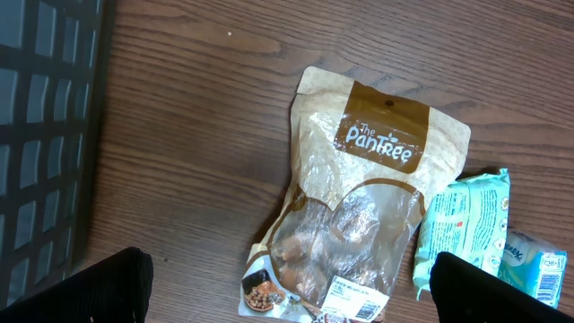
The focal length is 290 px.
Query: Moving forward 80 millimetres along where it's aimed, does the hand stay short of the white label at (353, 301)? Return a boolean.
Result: true
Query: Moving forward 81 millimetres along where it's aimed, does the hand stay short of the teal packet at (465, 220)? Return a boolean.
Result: true
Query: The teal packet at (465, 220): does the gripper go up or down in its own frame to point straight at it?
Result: Down.
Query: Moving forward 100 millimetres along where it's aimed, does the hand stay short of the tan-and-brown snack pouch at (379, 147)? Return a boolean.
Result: true
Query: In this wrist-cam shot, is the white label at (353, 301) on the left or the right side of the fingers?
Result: Right.
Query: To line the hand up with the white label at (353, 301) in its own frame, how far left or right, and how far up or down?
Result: Right 57 millimetres; down 145 millimetres.
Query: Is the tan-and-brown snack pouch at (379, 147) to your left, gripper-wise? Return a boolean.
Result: false
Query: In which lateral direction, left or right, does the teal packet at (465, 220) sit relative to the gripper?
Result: Right.
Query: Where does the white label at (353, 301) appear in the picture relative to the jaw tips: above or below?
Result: Below.
